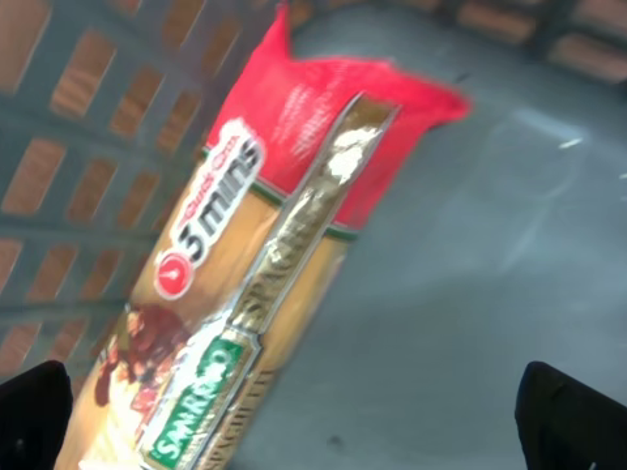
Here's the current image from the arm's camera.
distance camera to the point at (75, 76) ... 0.119 m
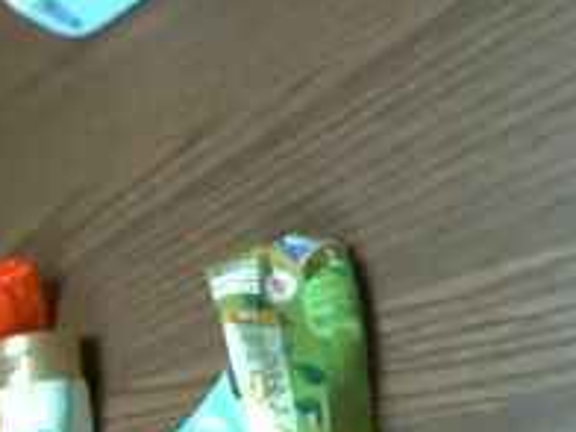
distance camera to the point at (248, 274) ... 0.404 m
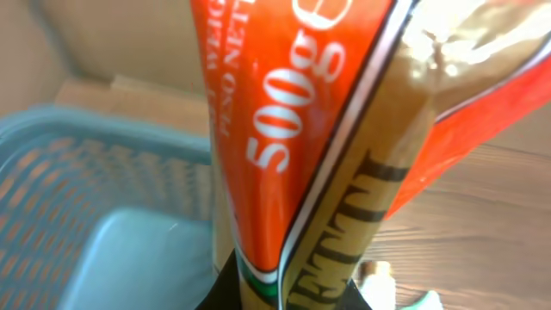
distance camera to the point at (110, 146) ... 0.336 m
